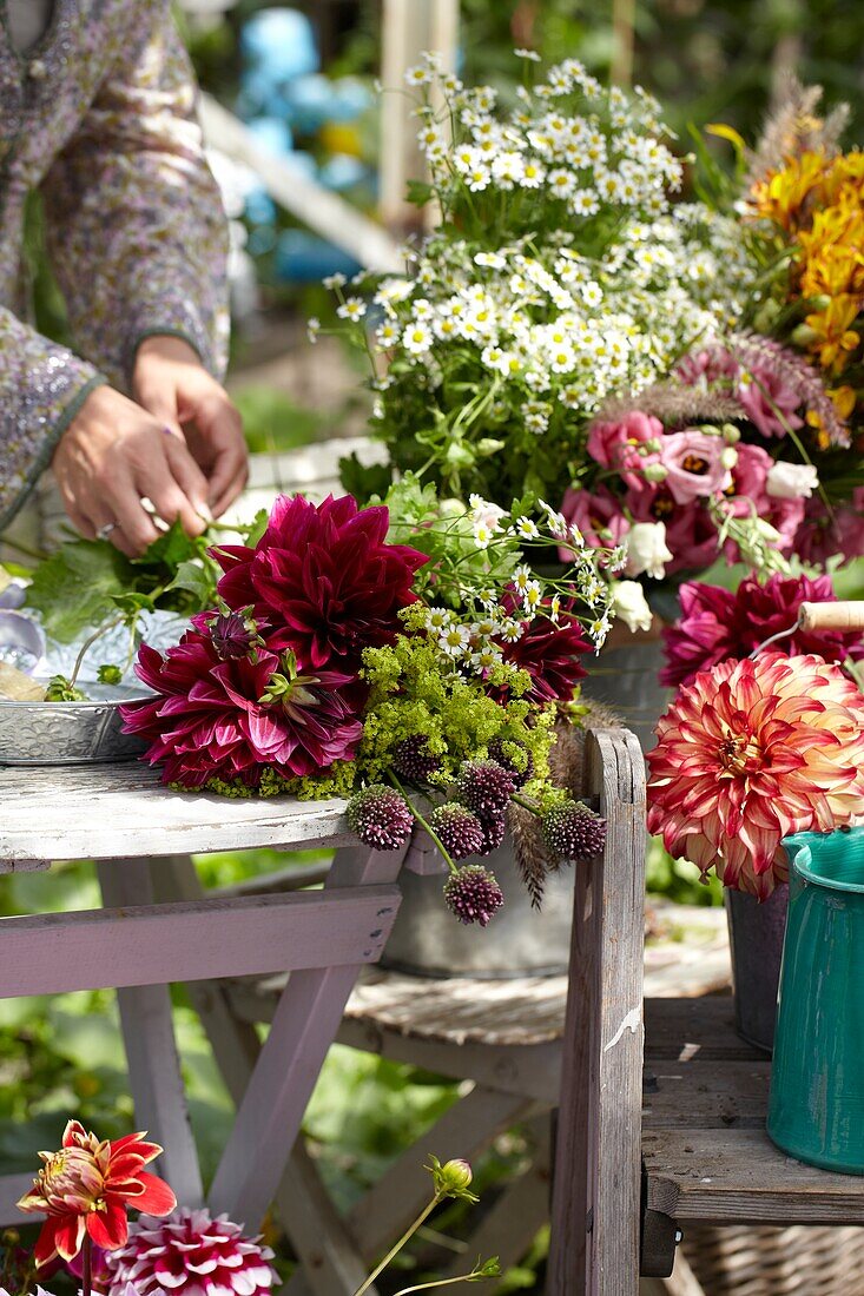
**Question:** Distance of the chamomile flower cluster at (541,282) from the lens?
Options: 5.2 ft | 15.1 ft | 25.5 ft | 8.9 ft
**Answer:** 5.2 ft

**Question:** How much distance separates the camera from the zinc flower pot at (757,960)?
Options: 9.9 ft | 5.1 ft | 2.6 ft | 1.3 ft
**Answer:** 5.1 ft

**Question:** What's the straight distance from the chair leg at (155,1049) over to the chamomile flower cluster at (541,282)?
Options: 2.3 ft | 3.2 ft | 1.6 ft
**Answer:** 2.3 ft

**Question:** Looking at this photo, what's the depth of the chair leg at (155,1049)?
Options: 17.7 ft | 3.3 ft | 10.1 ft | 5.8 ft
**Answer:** 5.8 ft

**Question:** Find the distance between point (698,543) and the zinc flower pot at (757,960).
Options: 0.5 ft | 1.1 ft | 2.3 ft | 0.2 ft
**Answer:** 1.1 ft

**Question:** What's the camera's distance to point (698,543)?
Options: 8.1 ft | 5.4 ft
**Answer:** 5.4 ft

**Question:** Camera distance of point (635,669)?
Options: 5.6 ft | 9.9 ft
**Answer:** 5.6 ft

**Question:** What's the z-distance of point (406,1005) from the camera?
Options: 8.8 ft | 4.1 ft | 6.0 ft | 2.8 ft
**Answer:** 6.0 ft

